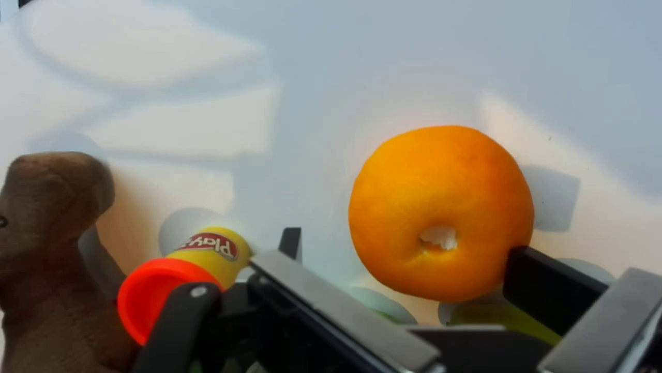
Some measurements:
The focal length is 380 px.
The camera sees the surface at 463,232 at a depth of 0.148 m.
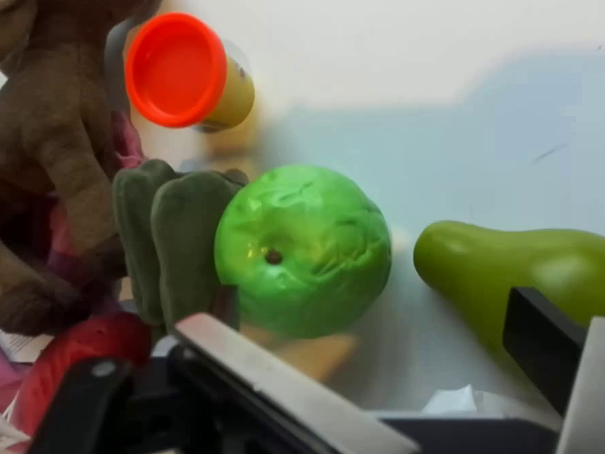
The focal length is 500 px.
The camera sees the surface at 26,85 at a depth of 0.246 m.
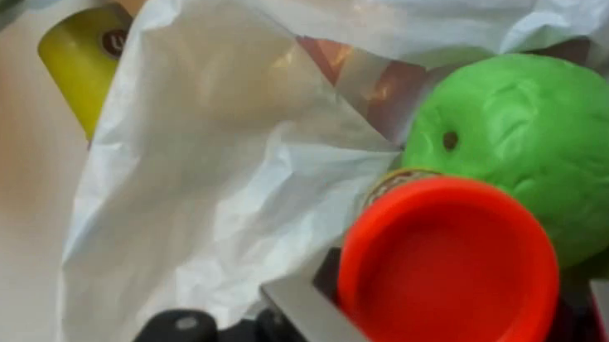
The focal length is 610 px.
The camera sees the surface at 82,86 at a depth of 0.260 m.
